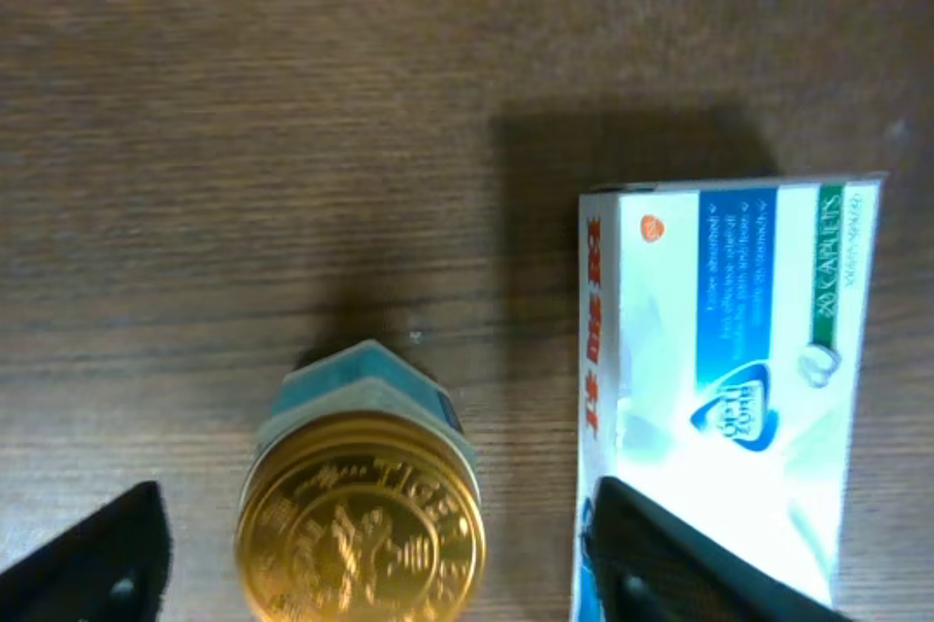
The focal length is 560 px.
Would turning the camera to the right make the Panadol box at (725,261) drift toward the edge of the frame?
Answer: no
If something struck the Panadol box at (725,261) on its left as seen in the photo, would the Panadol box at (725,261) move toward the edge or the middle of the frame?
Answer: the edge
